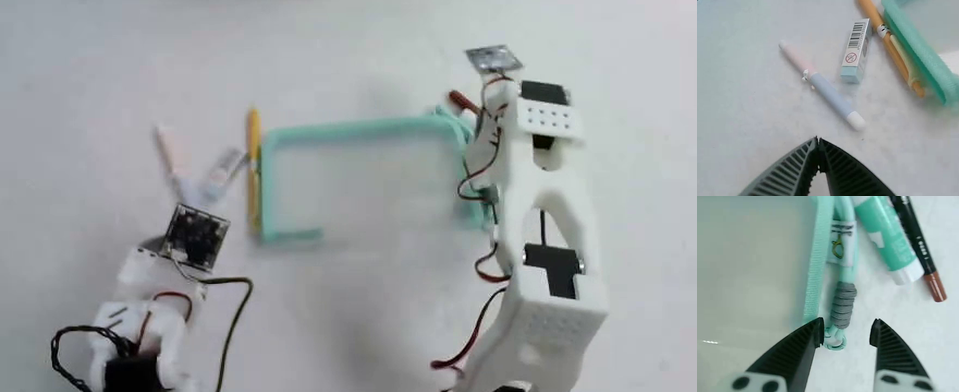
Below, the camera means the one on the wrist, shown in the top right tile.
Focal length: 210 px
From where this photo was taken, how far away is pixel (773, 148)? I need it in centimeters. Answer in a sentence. It's 20.6 cm away.
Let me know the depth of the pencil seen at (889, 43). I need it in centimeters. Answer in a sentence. It's about 19.0 cm away.
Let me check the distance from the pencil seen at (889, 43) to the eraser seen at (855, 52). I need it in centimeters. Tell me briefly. ~3.1 cm
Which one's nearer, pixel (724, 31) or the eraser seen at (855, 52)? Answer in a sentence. The eraser seen at (855, 52) sits closer.
